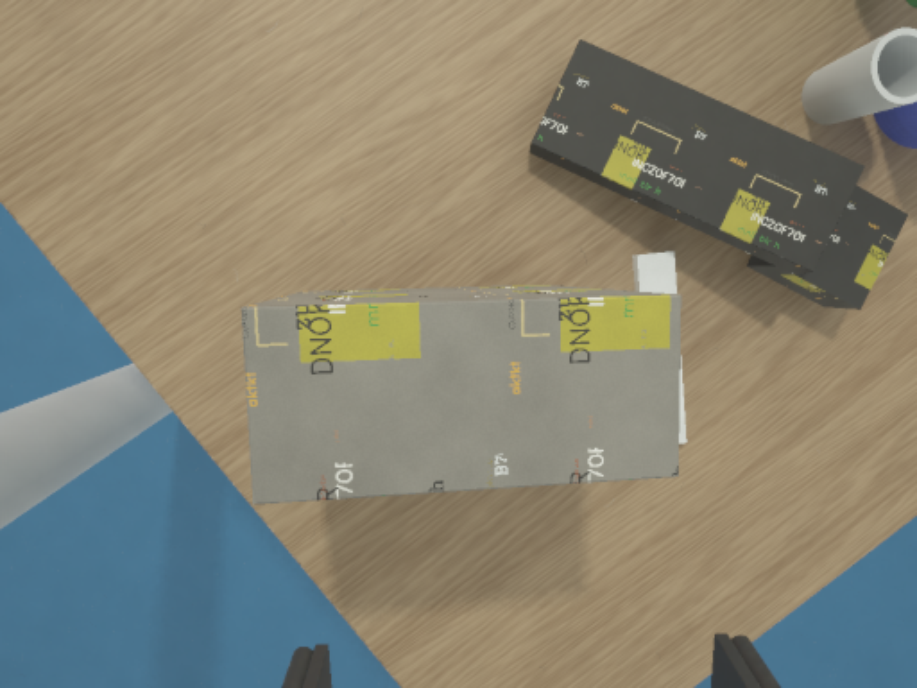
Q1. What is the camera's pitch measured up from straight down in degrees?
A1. Roughly 10 deg.

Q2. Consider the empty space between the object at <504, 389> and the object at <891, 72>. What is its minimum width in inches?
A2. Roughly 8.4 inches.

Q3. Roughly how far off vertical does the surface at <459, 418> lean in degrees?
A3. Roughly 90 deg.

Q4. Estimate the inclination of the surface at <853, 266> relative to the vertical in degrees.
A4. Roughly 90 deg.

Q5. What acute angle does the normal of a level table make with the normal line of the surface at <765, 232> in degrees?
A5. Roughly 12 deg.

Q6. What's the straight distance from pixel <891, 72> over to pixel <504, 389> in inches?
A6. Roughly 14.4 inches.

